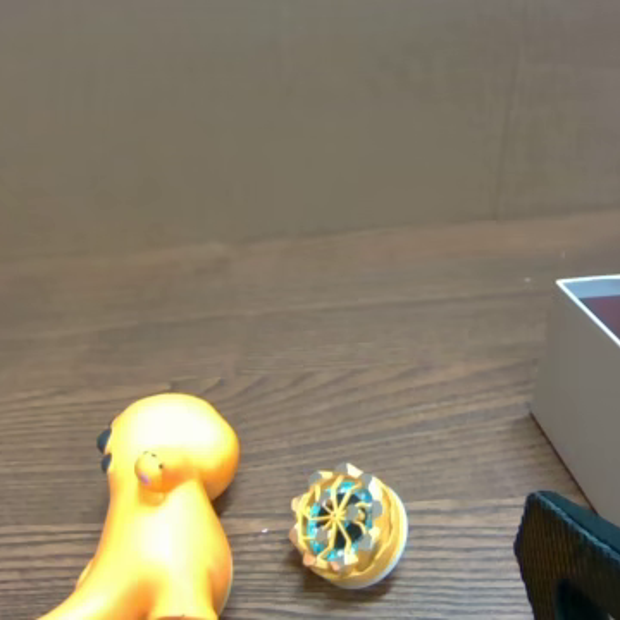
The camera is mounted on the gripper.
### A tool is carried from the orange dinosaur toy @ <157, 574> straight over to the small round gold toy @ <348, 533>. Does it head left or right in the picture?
right

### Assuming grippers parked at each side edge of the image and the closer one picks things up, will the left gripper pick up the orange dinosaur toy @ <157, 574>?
yes

